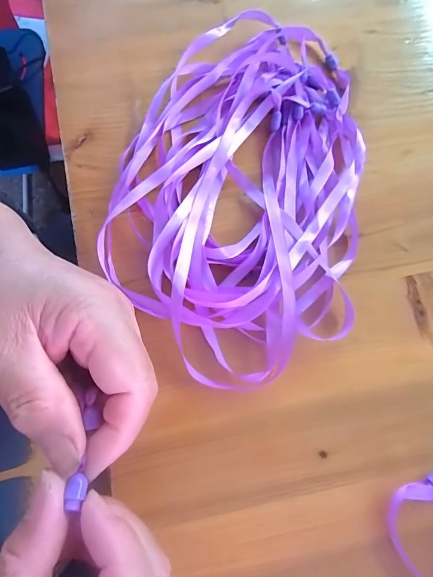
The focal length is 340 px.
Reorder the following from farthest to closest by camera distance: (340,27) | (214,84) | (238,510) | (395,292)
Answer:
(340,27) → (214,84) → (395,292) → (238,510)

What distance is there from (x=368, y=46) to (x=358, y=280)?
0.242 metres

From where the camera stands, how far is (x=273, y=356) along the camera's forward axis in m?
0.252

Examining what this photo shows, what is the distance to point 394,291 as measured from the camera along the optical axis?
0.947 ft

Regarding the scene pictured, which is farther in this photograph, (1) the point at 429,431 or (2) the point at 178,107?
(2) the point at 178,107

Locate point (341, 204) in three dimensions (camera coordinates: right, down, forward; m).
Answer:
(0.099, -0.068, 0.282)

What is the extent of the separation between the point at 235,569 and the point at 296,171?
0.982 feet

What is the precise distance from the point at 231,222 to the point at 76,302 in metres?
0.184

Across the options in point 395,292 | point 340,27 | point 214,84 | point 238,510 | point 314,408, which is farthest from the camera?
point 340,27

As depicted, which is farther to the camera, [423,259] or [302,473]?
[423,259]

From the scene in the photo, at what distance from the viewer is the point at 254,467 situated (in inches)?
9.52

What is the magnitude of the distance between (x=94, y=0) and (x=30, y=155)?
0.390 metres

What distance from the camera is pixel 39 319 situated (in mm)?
130

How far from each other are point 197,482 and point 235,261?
163mm

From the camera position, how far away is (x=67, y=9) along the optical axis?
0.332m

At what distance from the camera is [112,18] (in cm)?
33.4

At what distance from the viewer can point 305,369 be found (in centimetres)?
26.4

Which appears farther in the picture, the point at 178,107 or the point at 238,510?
the point at 178,107

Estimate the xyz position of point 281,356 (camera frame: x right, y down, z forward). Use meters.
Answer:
(0.046, 0.050, 0.253)

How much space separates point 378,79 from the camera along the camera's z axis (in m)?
0.344

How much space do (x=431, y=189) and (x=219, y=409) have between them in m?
0.267

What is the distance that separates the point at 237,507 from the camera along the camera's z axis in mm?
233

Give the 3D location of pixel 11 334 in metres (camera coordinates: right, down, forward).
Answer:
(-0.081, 0.018, 0.127)
